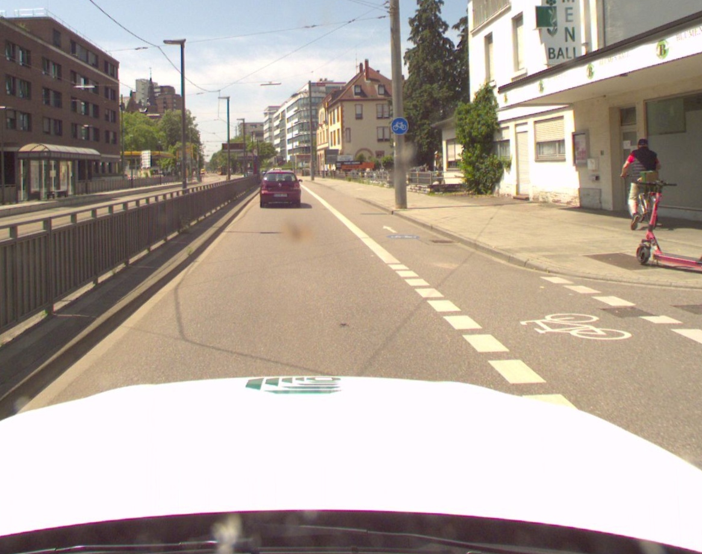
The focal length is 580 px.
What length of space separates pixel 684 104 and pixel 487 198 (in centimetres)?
907

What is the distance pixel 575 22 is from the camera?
16.1 meters

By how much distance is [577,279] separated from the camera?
8249mm

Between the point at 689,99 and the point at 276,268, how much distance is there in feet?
42.1

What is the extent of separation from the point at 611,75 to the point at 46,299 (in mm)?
10869

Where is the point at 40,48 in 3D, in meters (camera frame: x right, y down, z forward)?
(-29.83, -21.15, 50.00)

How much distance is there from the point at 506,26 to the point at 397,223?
33.5ft

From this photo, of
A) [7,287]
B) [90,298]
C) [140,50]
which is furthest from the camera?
[140,50]

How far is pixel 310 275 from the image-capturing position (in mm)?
8384

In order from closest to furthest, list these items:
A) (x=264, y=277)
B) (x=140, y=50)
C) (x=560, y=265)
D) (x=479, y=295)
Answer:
(x=479, y=295) < (x=264, y=277) < (x=560, y=265) < (x=140, y=50)

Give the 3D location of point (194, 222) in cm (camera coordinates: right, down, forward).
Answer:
(-418, -139, 1516)

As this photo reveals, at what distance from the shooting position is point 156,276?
25.5 feet

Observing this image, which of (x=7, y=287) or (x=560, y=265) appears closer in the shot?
(x=7, y=287)

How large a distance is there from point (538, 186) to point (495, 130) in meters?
3.98

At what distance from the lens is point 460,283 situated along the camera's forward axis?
306 inches

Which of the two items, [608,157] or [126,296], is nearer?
[126,296]

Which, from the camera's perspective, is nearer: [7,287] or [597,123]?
[7,287]

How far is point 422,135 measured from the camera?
144 feet

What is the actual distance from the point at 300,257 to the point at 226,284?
2.83m

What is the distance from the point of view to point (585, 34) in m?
16.4

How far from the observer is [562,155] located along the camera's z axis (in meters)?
18.8

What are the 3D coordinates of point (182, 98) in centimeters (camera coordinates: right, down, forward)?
(-421, -432, 1366)

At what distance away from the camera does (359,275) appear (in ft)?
27.6
